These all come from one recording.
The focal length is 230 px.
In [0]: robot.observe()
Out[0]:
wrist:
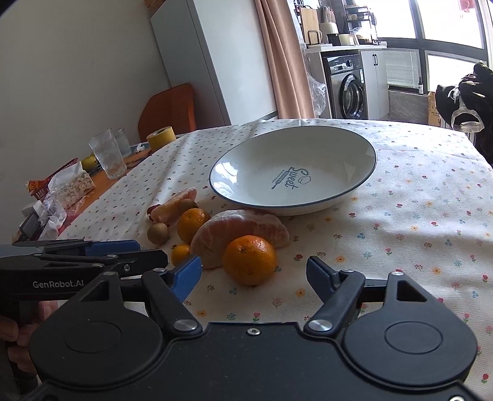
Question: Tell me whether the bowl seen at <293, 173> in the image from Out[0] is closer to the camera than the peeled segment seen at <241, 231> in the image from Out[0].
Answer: No

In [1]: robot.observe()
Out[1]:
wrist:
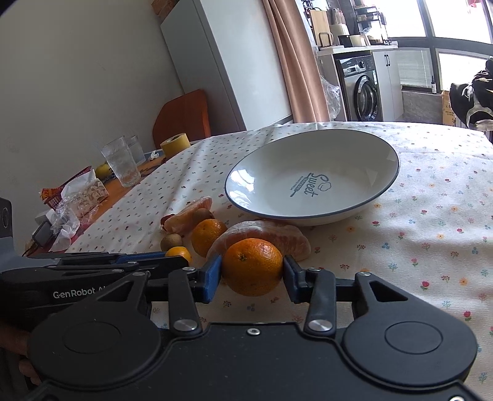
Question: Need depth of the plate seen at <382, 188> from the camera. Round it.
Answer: Its depth is about 18 centimetres.

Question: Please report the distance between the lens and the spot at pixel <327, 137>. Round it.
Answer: Estimated at 31 centimetres.

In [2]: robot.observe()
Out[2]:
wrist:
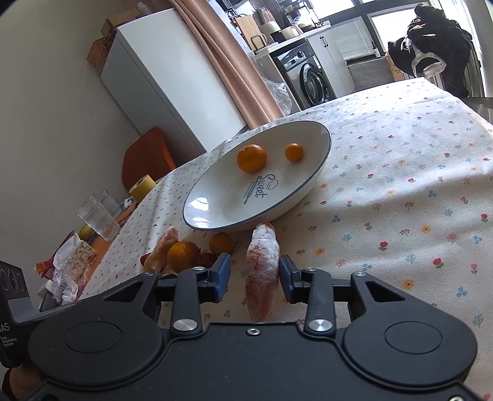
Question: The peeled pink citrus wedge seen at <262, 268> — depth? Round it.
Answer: Roughly 12 centimetres.

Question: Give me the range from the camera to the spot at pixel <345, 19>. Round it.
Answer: Roughly 176 centimetres from the viewpoint.

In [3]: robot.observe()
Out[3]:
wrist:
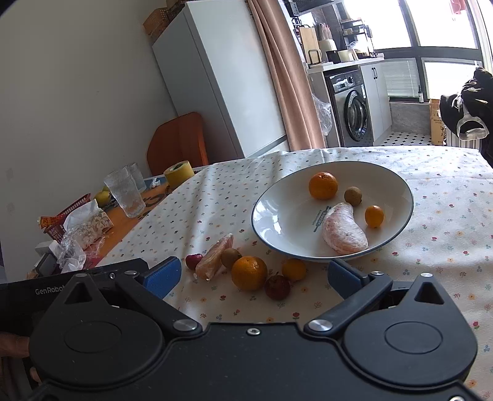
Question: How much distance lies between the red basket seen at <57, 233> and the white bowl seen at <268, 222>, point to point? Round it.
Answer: 72 centimetres

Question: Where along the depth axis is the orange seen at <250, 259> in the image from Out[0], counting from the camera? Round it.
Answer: Around 17 centimetres.

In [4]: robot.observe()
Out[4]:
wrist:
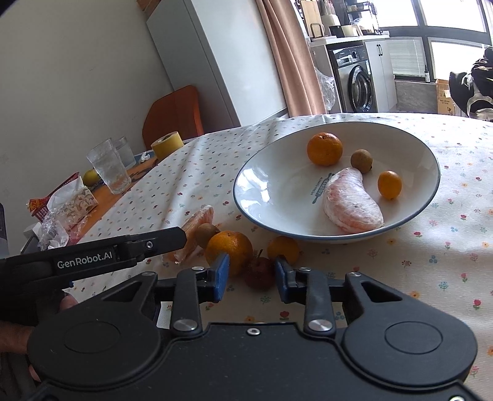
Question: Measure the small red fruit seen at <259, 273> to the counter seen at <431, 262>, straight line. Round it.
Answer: roughly 13 centimetres

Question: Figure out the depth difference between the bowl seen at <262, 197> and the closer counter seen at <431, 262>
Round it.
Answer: 11 centimetres, approximately.

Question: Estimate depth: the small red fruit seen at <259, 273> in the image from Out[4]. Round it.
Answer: Approximately 16 centimetres.

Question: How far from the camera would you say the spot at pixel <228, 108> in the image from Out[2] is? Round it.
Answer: Roughly 116 centimetres.

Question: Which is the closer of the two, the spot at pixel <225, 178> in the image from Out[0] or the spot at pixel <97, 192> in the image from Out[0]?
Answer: The nearer one is the spot at pixel <225, 178> in the image from Out[0].

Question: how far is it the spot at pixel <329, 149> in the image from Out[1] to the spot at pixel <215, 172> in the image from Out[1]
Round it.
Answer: Close to 20 centimetres.

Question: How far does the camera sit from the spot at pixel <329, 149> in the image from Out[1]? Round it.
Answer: It's 31 centimetres away.

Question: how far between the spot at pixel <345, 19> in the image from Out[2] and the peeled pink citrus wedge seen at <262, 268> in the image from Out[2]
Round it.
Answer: 281 centimetres

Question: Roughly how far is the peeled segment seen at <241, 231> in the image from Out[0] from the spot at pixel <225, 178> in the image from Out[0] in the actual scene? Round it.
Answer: Straight line: 11 centimetres.

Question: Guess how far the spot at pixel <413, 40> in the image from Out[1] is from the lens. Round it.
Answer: About 150 centimetres.

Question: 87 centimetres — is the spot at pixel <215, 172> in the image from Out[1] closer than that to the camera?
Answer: Yes

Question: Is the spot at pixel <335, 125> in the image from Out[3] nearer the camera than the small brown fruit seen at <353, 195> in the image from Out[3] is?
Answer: No

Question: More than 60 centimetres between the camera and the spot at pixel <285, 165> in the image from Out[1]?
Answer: No

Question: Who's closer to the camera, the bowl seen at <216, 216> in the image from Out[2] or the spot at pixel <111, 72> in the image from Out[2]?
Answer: Going with the bowl seen at <216, 216> in the image from Out[2].

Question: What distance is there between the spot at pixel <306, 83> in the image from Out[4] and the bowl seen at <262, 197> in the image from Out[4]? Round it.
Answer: It's about 110 centimetres.

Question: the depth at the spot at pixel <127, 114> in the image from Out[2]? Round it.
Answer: 123 centimetres, roughly.

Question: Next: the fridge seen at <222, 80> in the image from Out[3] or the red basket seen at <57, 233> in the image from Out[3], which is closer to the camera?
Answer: the red basket

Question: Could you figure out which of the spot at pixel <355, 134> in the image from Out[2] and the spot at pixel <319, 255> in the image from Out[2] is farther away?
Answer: Farther: the spot at pixel <355, 134> in the image from Out[2]

